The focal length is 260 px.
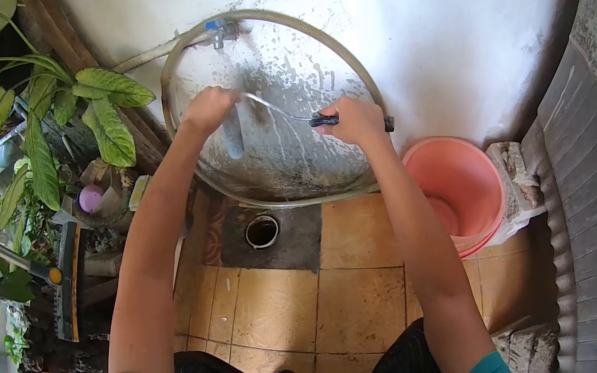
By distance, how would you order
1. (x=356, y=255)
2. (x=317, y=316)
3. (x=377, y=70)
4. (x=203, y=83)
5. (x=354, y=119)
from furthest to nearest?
(x=356, y=255)
(x=317, y=316)
(x=203, y=83)
(x=377, y=70)
(x=354, y=119)

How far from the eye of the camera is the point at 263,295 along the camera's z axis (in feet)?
2.340

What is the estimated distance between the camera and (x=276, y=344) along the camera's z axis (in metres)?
0.620

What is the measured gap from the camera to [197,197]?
83.9cm

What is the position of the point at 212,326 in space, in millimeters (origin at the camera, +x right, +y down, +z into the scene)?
(-270, 434, 675)

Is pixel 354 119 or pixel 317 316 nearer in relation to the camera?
pixel 354 119

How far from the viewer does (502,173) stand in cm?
48.2

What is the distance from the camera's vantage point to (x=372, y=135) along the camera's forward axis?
344 millimetres

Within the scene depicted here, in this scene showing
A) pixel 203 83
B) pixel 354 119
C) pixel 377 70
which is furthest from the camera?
pixel 203 83

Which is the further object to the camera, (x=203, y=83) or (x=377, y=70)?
(x=203, y=83)

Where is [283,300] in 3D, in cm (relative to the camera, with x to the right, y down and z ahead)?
(-4.3, 33.0, 68.9)

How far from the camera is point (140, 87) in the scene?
0.404 meters

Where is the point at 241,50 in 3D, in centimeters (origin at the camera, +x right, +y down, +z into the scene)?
(-11.2, -26.8, 44.3)

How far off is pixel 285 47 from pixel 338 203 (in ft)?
1.726

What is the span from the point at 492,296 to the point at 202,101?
0.897 m

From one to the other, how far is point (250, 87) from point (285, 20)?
187 millimetres

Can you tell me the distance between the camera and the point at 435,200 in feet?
2.439

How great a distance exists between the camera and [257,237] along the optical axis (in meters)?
0.865

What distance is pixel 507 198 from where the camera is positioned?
0.475 m

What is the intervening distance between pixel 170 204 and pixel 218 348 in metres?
0.594

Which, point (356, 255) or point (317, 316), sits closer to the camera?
point (317, 316)

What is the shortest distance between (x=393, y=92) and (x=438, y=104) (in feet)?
0.393

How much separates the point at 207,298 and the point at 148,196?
1.944 ft
